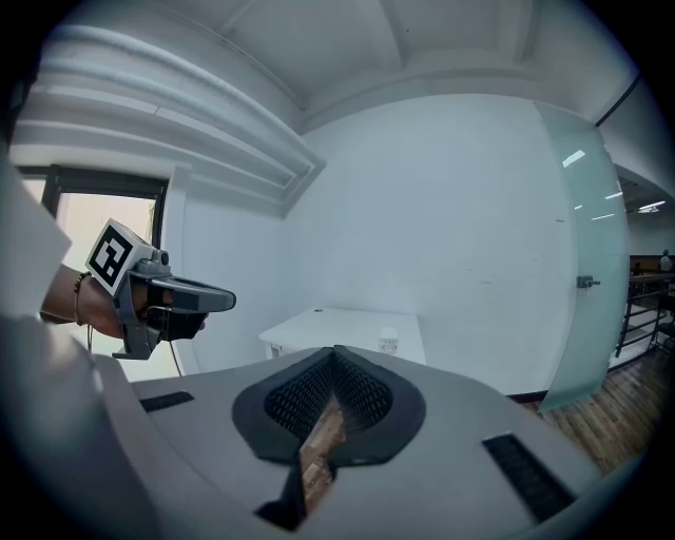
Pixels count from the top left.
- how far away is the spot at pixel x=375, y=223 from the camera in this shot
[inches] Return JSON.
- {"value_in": 45.4}
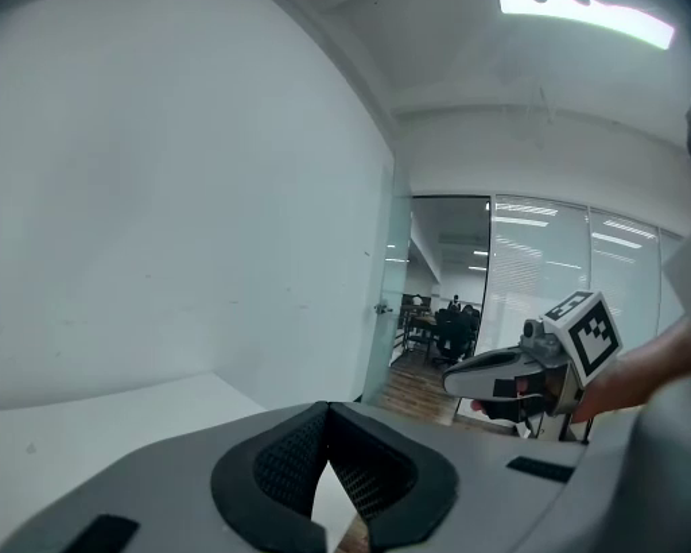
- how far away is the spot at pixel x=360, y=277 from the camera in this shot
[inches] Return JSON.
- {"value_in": 60.0}
